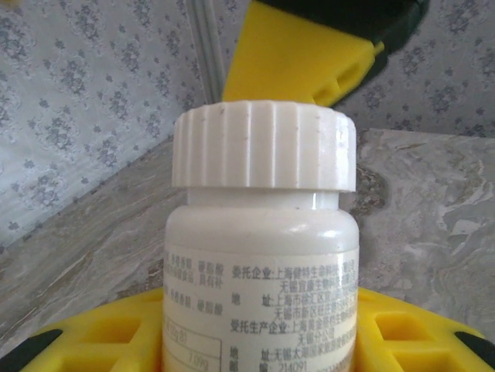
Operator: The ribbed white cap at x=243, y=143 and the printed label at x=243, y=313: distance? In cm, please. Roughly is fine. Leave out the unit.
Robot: 3
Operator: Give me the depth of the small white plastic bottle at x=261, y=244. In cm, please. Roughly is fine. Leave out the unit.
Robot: 5
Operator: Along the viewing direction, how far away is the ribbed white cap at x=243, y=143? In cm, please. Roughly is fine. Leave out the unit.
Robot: 5
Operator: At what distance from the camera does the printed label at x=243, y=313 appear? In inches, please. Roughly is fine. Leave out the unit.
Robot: 2
